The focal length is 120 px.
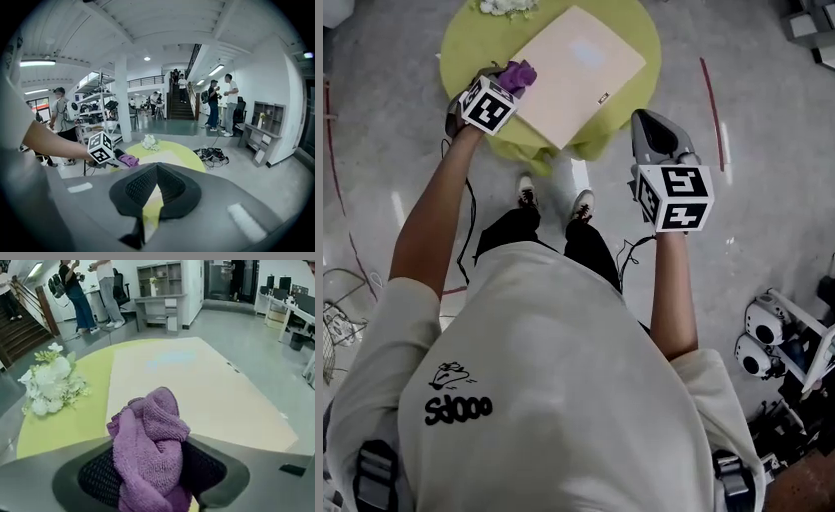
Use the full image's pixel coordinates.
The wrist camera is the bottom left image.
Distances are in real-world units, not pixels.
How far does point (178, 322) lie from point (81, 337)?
182.0cm

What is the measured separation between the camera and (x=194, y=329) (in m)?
2.309

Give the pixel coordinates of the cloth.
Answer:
(149, 455)

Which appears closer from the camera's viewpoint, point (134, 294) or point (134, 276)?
point (134, 276)

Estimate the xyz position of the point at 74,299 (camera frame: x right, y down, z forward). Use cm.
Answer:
(-149.9, -151.7, 161.8)

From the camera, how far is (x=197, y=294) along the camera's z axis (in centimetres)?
257.0

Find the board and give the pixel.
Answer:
(194,388)

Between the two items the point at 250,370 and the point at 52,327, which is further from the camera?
the point at 52,327

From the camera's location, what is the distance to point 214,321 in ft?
8.550

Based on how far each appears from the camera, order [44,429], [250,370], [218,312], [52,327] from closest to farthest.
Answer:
[44,429]
[250,370]
[52,327]
[218,312]

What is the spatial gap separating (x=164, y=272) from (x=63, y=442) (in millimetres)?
2581

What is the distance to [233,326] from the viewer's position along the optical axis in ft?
7.780

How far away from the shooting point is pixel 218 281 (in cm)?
308.4

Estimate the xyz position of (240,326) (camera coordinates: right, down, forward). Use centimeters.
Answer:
(192.7, -133.1, 234.1)

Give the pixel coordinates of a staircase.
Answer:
(20, 334)

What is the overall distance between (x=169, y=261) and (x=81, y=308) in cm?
182.9

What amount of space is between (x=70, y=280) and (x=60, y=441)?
2.511 m

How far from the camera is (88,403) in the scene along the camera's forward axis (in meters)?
0.258

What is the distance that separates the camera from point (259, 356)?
1.505 metres

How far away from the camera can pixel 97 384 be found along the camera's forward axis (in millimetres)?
304
